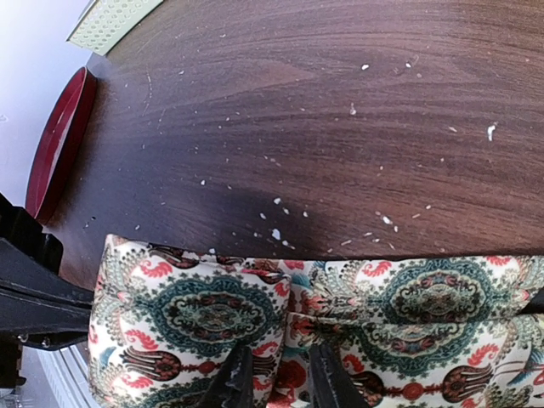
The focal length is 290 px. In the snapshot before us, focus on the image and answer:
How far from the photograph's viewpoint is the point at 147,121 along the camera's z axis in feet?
0.75

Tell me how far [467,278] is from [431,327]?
0.82 inches

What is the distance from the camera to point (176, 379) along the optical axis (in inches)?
2.95

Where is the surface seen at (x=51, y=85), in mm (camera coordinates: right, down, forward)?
(-516, -268, 487)

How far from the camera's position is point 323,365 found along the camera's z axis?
7.5 cm

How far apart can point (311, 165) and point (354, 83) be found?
4.5 cm

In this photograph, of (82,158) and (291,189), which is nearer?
(291,189)

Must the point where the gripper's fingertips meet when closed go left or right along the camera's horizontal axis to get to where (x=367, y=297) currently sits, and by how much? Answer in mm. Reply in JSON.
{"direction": "right", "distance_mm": 32}

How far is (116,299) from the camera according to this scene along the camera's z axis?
79 mm

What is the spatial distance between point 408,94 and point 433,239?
62 mm

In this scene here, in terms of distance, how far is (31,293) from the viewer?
0.09m

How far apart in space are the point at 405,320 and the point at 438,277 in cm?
1.9

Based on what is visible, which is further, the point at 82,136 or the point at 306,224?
the point at 82,136

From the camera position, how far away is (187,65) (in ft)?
0.71

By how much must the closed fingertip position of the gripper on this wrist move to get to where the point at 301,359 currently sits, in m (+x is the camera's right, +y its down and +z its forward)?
(0.008, 0.008, 0.010)

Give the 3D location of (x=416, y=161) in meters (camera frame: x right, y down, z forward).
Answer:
(0.055, -0.016, 0.103)

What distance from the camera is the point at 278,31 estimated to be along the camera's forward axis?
0.17 meters

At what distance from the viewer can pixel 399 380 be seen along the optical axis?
0.268ft

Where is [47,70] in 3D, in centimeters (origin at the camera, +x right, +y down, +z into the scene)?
(-52.3, -30.2, 46.8)

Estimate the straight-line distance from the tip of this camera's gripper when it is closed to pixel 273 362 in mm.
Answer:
5

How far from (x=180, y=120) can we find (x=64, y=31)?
60.7 cm

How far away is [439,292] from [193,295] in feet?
0.27

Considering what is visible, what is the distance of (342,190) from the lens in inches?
4.64

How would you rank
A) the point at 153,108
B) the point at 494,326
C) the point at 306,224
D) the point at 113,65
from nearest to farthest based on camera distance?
1. the point at 494,326
2. the point at 306,224
3. the point at 153,108
4. the point at 113,65

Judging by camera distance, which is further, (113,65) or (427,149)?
(113,65)

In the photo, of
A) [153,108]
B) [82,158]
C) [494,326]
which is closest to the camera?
[494,326]

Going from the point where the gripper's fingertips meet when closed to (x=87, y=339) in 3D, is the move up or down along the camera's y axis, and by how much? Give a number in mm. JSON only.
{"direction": "down", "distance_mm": 18}
